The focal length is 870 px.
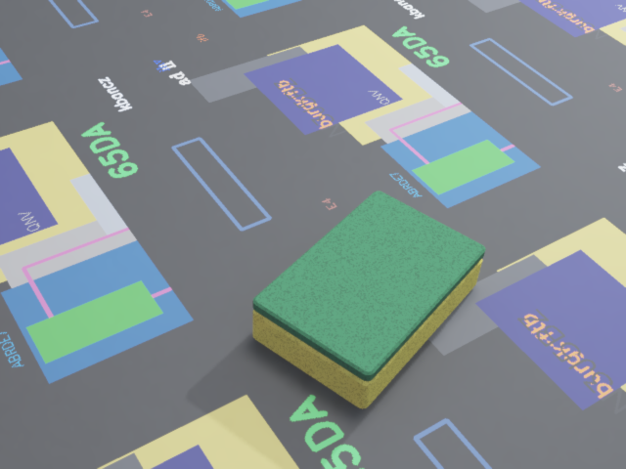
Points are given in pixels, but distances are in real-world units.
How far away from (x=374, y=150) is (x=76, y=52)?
196mm

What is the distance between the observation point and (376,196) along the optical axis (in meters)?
0.41

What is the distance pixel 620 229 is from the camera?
0.44 meters

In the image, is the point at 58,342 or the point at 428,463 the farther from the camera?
the point at 58,342

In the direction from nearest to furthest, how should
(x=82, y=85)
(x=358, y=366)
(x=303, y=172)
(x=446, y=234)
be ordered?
1. (x=358, y=366)
2. (x=446, y=234)
3. (x=303, y=172)
4. (x=82, y=85)

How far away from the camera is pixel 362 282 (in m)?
0.37

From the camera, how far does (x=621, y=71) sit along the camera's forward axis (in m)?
0.55

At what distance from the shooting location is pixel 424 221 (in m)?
0.40

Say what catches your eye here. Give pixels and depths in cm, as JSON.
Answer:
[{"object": "sponge", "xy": [367, 296], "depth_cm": 36.6}]

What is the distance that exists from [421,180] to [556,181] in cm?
7.3

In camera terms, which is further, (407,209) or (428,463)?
(407,209)

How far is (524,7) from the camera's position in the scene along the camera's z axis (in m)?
0.60

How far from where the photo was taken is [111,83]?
509 millimetres

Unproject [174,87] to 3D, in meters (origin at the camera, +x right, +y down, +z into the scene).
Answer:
(-0.081, -0.086, 0.510)

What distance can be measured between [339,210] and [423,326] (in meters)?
0.10

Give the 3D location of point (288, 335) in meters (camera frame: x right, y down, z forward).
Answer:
(-0.010, 0.042, 0.359)

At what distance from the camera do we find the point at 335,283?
0.37m

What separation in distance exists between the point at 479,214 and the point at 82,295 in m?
0.20
